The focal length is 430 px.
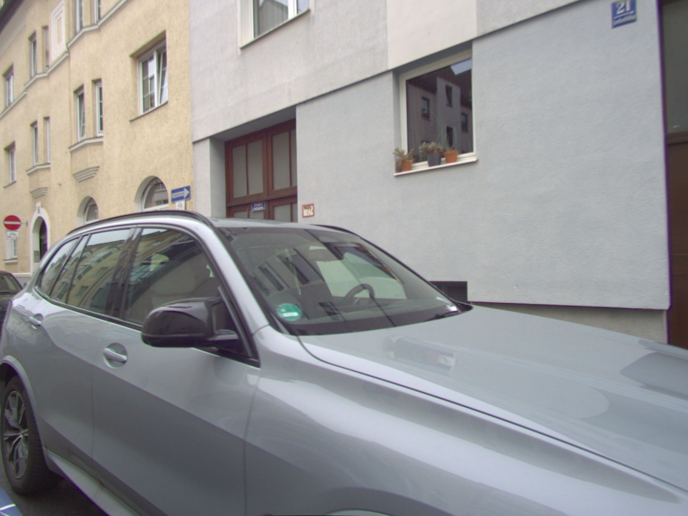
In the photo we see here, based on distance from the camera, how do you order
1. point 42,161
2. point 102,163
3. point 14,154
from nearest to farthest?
point 102,163 → point 42,161 → point 14,154

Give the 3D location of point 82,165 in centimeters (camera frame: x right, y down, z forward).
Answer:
(-791, -267, 1213)

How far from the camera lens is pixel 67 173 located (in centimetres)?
1329

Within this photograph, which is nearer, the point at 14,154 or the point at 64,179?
the point at 64,179

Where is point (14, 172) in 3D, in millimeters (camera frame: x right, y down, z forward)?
(-14672, -3640, 17659)

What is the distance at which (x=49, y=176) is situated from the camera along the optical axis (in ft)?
47.1

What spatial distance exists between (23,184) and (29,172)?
182 centimetres

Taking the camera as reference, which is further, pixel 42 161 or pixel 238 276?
pixel 42 161

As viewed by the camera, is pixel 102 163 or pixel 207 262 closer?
pixel 207 262

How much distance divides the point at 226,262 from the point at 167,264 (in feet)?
1.12

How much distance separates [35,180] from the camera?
1467 cm

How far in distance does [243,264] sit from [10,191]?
20107mm

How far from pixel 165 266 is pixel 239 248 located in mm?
921

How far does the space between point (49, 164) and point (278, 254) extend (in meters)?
16.4

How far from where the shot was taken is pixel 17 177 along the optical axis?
1660 cm

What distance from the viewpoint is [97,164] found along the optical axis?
38.6 ft

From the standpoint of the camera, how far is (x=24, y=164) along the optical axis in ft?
52.6

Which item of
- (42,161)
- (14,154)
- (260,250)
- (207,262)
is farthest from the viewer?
(14,154)

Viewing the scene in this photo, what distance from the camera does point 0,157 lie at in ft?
59.5

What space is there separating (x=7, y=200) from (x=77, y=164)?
333 inches

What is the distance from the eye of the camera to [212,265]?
2.47 meters

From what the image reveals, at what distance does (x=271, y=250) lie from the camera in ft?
6.13

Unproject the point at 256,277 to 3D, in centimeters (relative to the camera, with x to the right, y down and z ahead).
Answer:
(-65, 14, 295)
